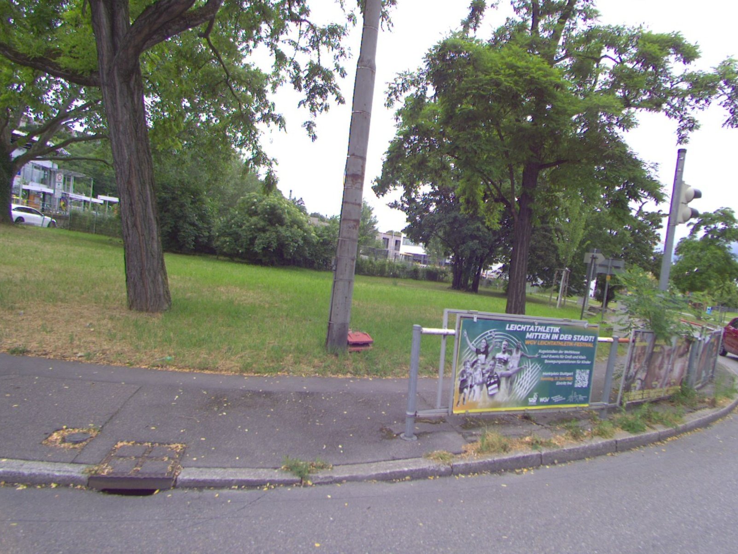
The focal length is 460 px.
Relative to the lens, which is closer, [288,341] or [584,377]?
[584,377]

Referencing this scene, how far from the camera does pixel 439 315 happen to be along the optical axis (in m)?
12.6

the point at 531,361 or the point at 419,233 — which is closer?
the point at 531,361

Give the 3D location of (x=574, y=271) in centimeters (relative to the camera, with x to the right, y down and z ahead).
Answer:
(1381, -37, 2970)

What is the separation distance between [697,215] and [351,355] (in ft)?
18.0

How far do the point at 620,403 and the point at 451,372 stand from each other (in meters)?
2.21

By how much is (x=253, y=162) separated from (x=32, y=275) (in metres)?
5.15

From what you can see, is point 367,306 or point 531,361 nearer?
point 531,361

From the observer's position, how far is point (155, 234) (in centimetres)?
738

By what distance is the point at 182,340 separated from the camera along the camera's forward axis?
6041 millimetres

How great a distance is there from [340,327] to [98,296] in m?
4.80

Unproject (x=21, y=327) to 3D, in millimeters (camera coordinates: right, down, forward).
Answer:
(-4287, 600, 5930)

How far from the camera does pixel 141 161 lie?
7.10m

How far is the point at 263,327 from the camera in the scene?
7.47m

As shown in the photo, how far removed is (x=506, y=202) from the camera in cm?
1255

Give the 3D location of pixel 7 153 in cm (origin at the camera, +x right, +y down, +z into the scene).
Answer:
(-1695, -559, 2279)

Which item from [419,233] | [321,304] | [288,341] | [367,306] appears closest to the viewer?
[288,341]

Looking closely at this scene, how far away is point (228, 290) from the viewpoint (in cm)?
1140

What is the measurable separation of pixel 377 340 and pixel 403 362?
2.84 ft

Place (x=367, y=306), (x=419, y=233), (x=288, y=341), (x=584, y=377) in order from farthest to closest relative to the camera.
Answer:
1. (x=419, y=233)
2. (x=367, y=306)
3. (x=288, y=341)
4. (x=584, y=377)

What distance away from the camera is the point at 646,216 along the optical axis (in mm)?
39108

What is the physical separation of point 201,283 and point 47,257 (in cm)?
482

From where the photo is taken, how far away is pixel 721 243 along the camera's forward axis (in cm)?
4889
